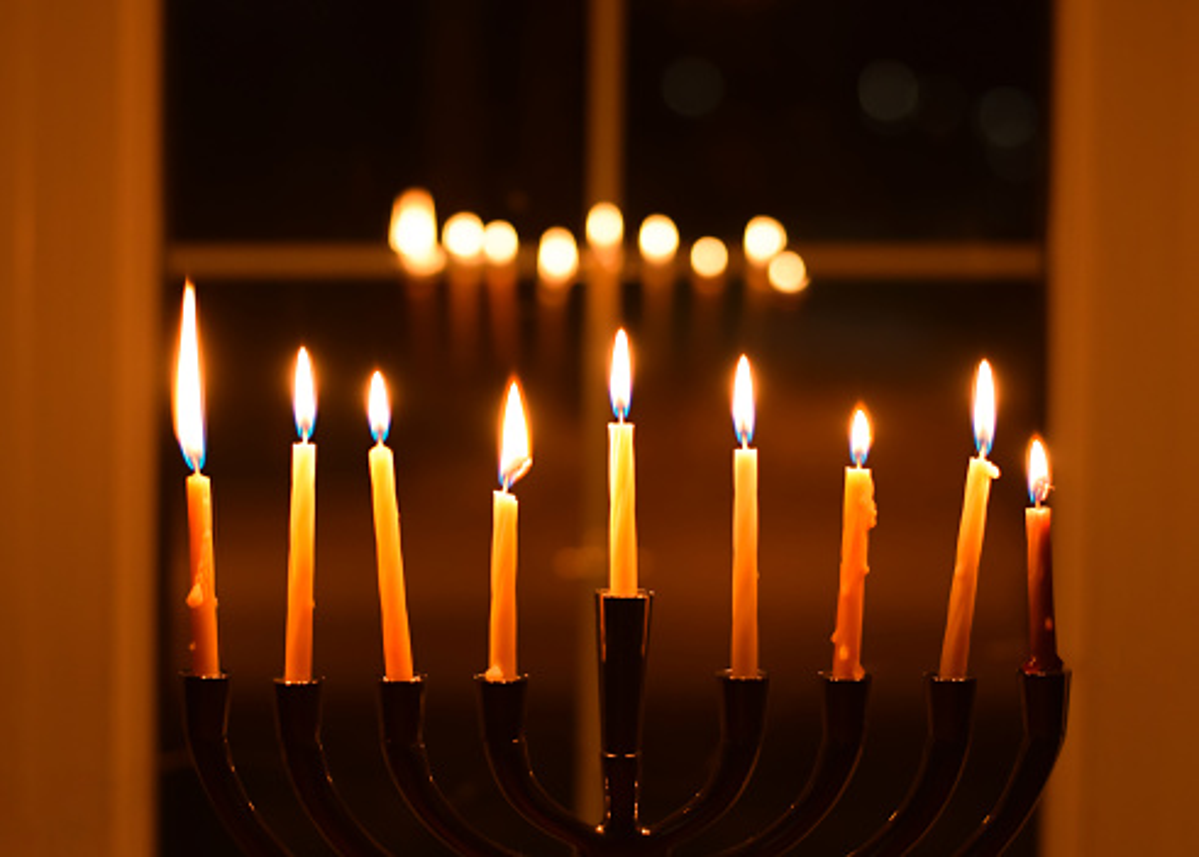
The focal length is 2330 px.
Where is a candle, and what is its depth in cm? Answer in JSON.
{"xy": [196, 499], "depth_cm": 68.9}
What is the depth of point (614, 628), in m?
0.699
